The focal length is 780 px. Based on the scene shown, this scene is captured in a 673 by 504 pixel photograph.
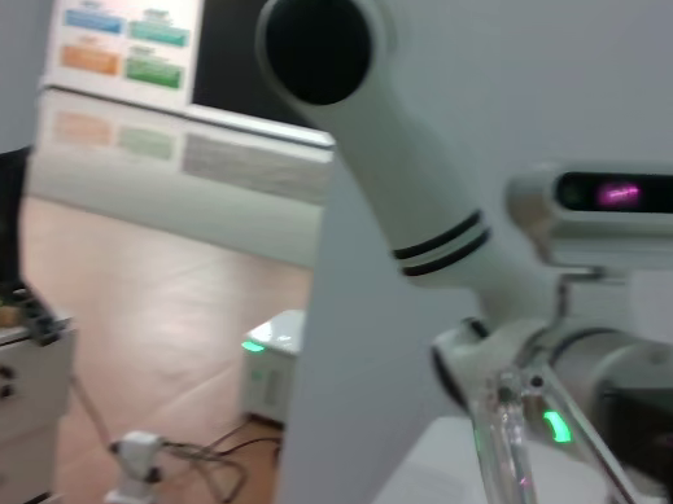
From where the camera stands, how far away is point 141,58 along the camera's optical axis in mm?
5532

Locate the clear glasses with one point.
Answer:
(506, 454)

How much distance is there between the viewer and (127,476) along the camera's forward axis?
167.8 centimetres

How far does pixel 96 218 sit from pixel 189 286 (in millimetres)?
955

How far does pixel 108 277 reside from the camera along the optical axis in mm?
3088

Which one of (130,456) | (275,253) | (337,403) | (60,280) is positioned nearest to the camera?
(337,403)

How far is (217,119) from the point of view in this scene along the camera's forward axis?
18.866ft

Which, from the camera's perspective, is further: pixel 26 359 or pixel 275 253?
pixel 275 253

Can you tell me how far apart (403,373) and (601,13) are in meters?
0.375

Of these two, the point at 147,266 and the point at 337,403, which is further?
the point at 147,266

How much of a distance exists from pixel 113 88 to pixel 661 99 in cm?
542.6

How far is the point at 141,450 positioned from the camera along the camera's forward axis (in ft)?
5.510

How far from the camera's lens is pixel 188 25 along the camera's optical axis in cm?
535.7

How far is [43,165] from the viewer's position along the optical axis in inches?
176.24

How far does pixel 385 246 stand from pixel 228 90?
16.905 feet

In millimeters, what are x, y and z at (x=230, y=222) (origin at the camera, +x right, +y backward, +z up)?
(-567, -4186, 159)

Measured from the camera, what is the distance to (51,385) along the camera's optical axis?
129.5 cm

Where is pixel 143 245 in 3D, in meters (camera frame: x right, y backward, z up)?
(-0.887, -3.622, 0.030)
